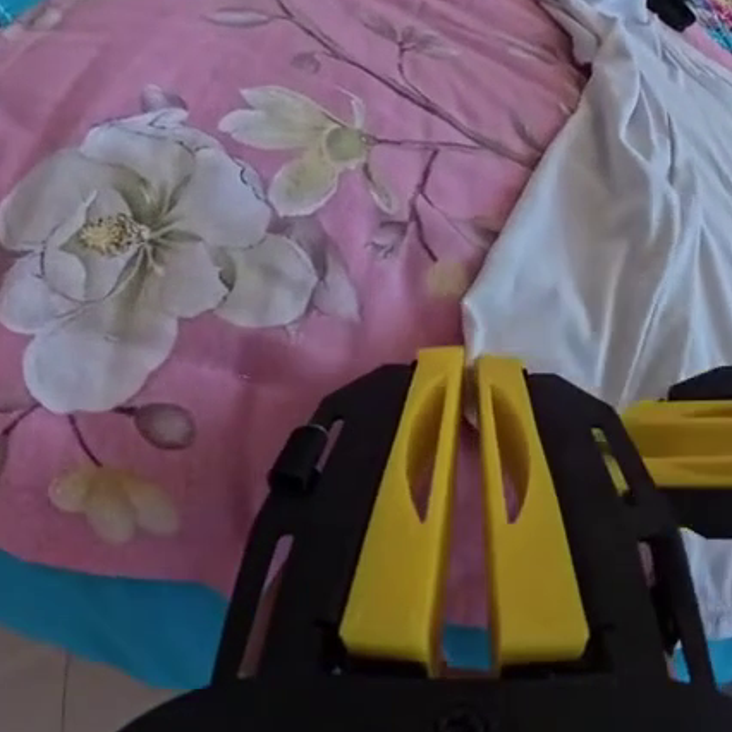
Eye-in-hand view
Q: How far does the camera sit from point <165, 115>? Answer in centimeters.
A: 18.1
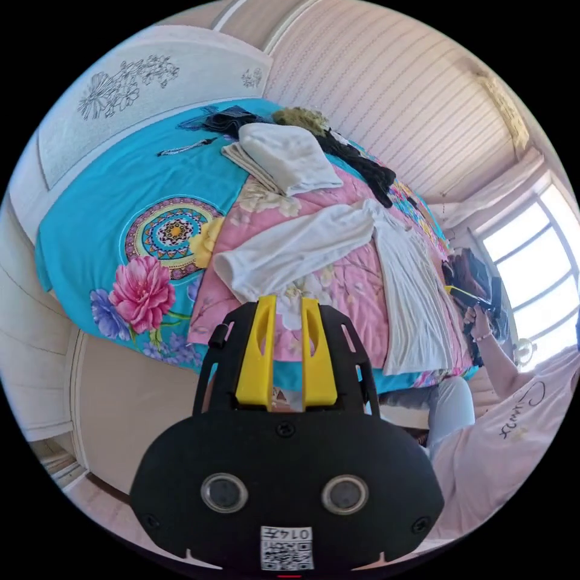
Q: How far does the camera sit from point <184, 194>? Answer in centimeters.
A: 26.0
